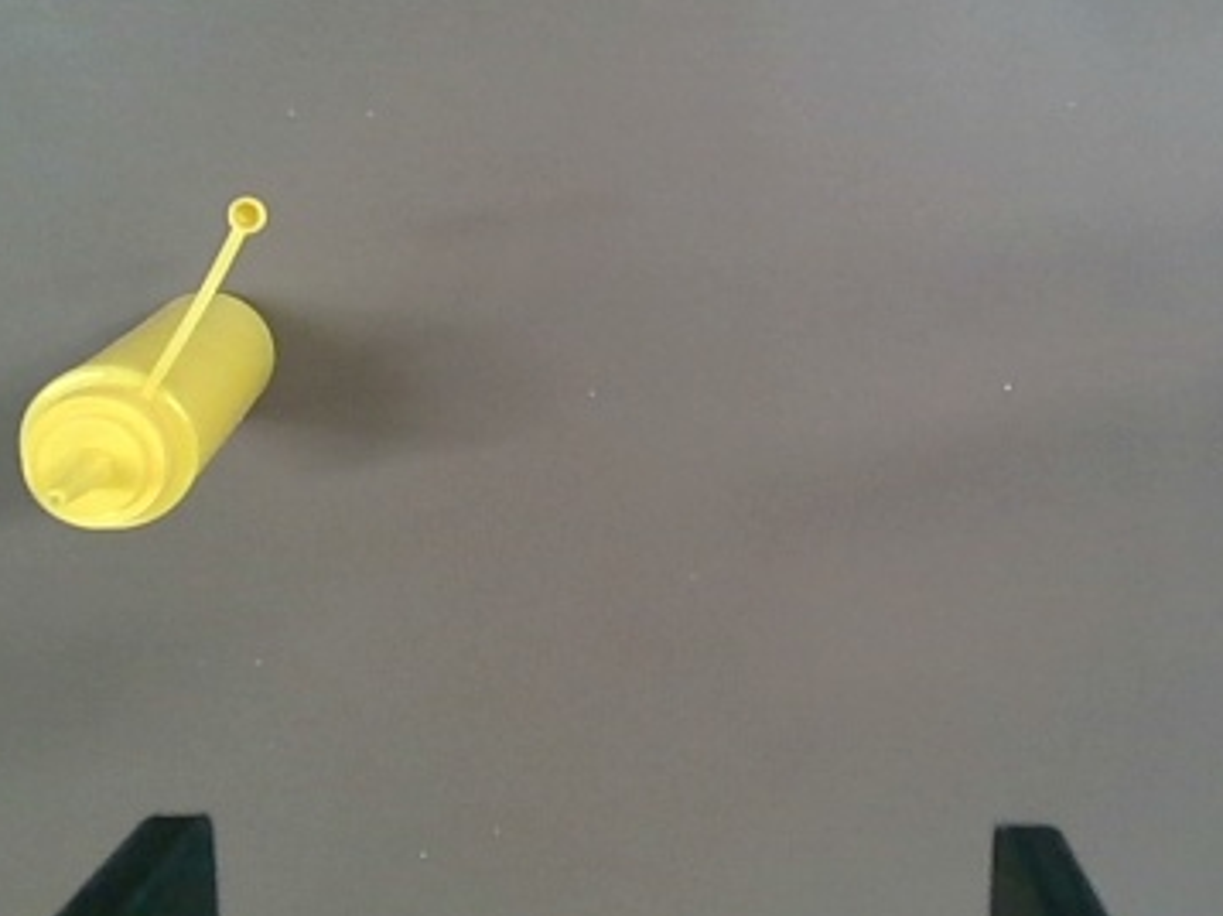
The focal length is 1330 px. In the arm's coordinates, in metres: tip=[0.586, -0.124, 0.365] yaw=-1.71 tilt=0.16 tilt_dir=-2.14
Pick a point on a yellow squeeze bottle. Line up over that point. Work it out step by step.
Yellow squeeze bottle: pixel (121, 435)
Spot straight below the gripper: (534, 359)
Offset right in the image ~ -0.115 m
Offset up in the image ~ 0.008 m (measured in the arm's xy plane; from this camera angle, the point appears below the landing spot)
Image right, in the arm's axes = (cos(yaw), sin(yaw)) = (cos(-1.71), sin(-1.71)) = (-0.139, -0.990)
Image up, in the arm's axes = (-sin(yaw), cos(yaw)) = (0.990, -0.139)
Move = offset right * image right + offset up * image up = -0.115 * (-0.139, -0.990) + 0.008 * (0.990, -0.139) = (0.024, 0.113) m
New position = tip + move = (0.586, -0.124) + (0.024, 0.113) = (0.610, -0.011) m
Length of the move = sqrt(0.024**2 + 0.113**2) = 0.116 m
Lined up already (within 0.02 m)? 0.116 >= 0.02, so no
